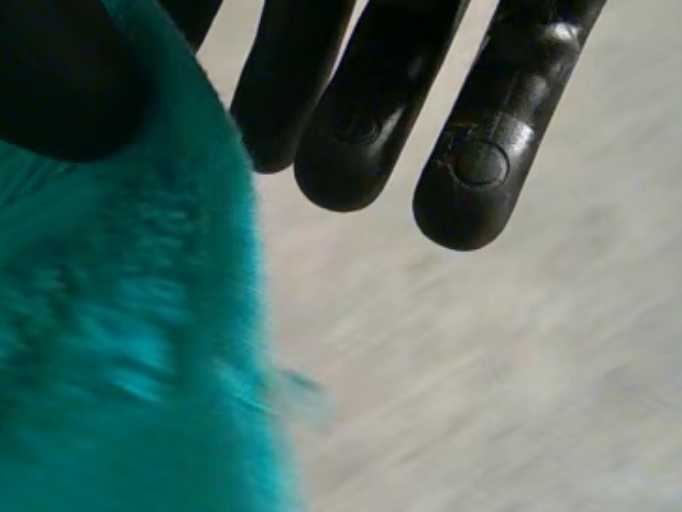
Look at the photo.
**Work out how far the surface at (362,246) is from the surface at (458,503).**
I'd say 25.1 cm.

**is the surface at (651,323) behind the surface at (336,224) depth-wise**
Yes.

**So is the surface at (458,503) further from the camera than 100 cm, would you say?**
No.

**Compute the depth of the surface at (446,466) in camera coordinates.**
70.0 cm.

**Let me know the depth of the surface at (400,197).**
Around 70.2 cm.

**Guess how far the surface at (300,271) is from the lens.**
Depth: 64.6 cm.

**If I'm looking through this camera, how far away is the surface at (362,246)?**
The depth is 67.6 cm.

